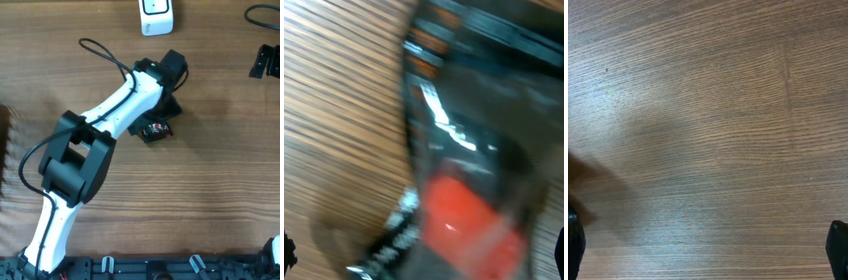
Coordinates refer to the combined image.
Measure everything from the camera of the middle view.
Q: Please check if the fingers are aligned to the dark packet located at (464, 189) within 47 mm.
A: yes
